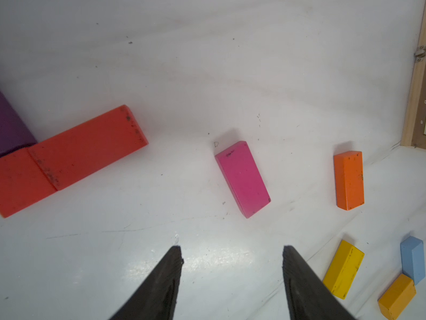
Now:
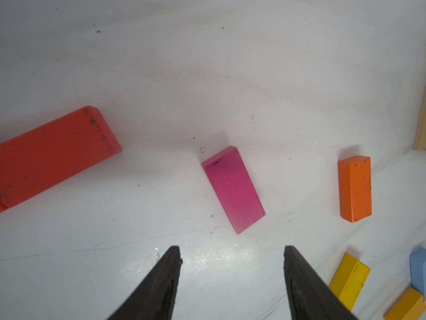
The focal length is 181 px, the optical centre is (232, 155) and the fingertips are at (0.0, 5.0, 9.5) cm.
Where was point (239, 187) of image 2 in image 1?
[248, 176]
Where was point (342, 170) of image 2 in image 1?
[337, 163]
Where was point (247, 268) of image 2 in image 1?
[254, 251]
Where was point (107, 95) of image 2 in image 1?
[137, 96]
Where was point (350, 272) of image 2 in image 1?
[346, 256]
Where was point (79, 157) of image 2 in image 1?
[116, 148]
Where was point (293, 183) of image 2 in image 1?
[294, 175]
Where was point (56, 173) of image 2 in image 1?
[97, 161]
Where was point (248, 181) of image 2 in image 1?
[256, 171]
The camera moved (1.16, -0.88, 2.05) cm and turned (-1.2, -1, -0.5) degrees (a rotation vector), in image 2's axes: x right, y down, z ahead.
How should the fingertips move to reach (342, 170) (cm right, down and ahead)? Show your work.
Match in image 1: (337, 163)
Lens distortion: small, but non-square pixels can throw off triangulation
Depth by eye ≈ 18.6 cm
Right of the camera = (x - centre x) × depth / focal length = (342 - 232) × 18.6 / 181 = 11.3 cm
Down from the camera = (y - centre y) × depth / focal length = (170 - 155) × 18.6 / 181 = 1.5 cm
Offset = (right, down, depth) - fingertips = (11.3, 1.5, 18.6) - (0.0, 5.0, 9.5) = (11.3, -3.5, 9.1) cm
Would the fingertips close on that exact spot? no
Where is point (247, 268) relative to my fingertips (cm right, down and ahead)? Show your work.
Match in image 1: (254, 251)
Lens distortion: small
Corrected for the turn = (254, 251) rotated by (1.2, 1, 0.5) degrees = (256, 247)
Disparity in y = 247 - 268 = -21 px
Pixels from centre = 247 - 155 = 92 px
Depth = (focal length × move down - pixels from centre × move ahead) / disparity = (181 × (-0.88) - 92 × 2.05) / (-21) = (-159.28 - 188.6) / (-21) = -347.88 / (-21) = 16.6 cm
Right of the camera ≈ 1.3 cm
Down from the camera ≈ 9.8 cm
Offset = (right, down, depth) - fingertips = (1.3, 9.8, 16.6) - (0.0, 5.0, 9.5) = (1.3, 4.8, 7.1) cm
Would the fingertips close on that exact spot? no
